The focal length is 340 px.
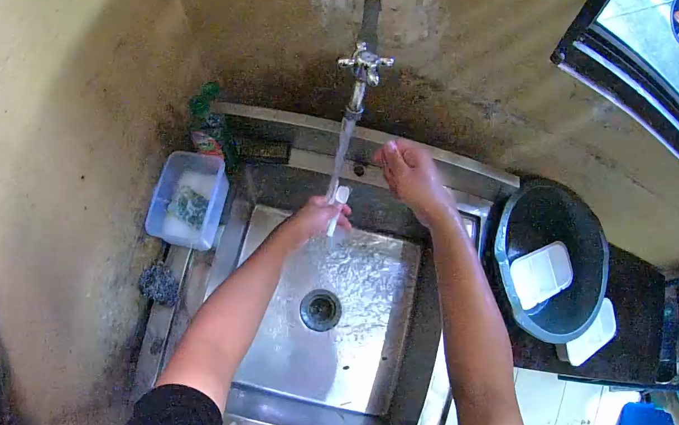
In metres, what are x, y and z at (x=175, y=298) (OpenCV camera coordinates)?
(-0.309, 0.161, 0.582)

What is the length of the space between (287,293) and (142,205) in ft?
1.458

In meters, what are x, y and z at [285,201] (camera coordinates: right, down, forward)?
(-0.148, -0.030, 0.943)

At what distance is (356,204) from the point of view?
95.2cm

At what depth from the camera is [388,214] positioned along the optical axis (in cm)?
94.5

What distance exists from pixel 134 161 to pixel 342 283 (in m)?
0.585

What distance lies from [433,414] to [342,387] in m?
0.275

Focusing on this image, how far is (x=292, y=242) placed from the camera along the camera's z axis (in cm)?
54.5

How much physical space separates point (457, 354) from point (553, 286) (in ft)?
1.714

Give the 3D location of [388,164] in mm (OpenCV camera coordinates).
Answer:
(66, -64, 450)

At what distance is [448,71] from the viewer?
0.540 m

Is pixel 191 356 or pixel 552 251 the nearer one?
pixel 191 356

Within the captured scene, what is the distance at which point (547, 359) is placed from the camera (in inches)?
29.10

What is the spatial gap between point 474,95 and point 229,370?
595mm

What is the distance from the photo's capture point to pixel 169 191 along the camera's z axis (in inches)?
23.88

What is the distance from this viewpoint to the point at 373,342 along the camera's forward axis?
832 mm

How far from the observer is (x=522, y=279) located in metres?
0.706

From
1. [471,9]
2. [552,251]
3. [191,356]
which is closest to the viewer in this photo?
[191,356]

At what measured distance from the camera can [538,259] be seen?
72.6 centimetres

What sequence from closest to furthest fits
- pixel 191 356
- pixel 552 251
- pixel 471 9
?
1. pixel 191 356
2. pixel 471 9
3. pixel 552 251

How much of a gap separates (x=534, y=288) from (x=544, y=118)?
0.381 metres
